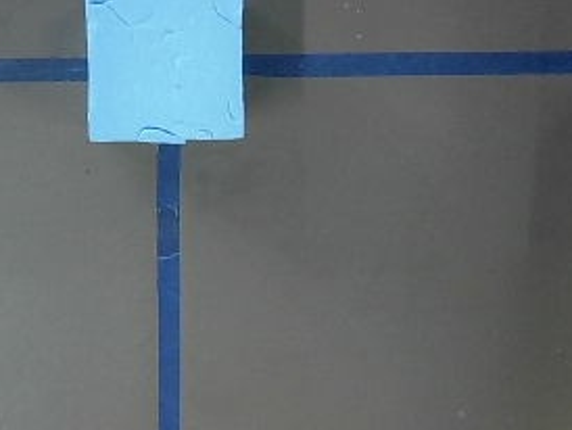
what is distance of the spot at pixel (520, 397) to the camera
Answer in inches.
About 18.7 in from the camera.
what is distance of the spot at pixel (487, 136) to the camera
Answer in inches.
About 17.7 in from the camera.
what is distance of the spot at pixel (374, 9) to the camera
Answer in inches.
About 17.1 in from the camera.
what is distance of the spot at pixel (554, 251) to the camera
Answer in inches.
About 18.3 in from the camera.
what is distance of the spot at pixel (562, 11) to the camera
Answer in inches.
About 17.6 in from the camera.
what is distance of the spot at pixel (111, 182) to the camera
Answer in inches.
About 16.8 in from the camera.
